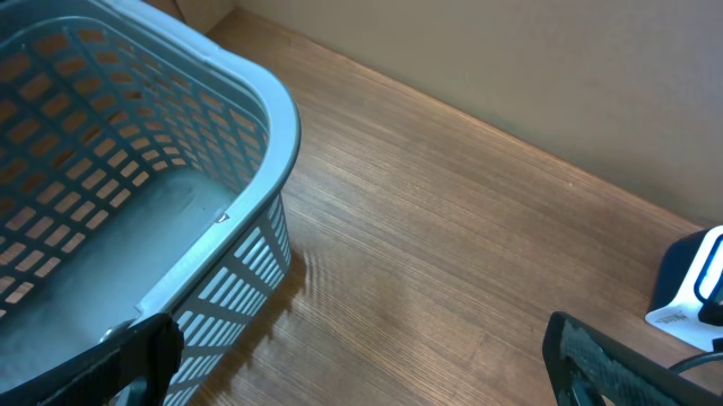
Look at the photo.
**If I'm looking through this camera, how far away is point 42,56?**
Estimated at 32 cm.

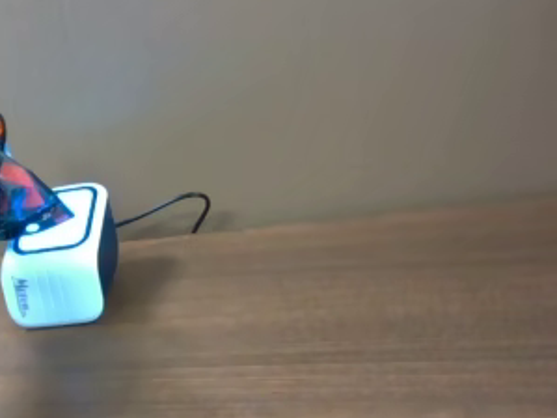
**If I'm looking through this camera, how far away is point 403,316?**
Estimated at 46 cm.

